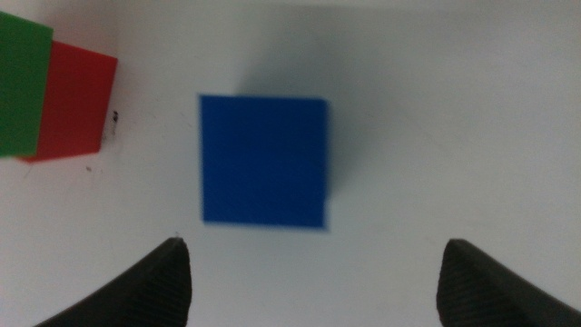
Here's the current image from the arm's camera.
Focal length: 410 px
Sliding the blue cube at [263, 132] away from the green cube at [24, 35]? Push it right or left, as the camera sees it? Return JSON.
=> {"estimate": "right"}
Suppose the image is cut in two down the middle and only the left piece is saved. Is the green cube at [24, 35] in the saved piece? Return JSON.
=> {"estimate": "yes"}
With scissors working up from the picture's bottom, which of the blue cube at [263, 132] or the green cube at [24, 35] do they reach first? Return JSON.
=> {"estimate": "the blue cube"}
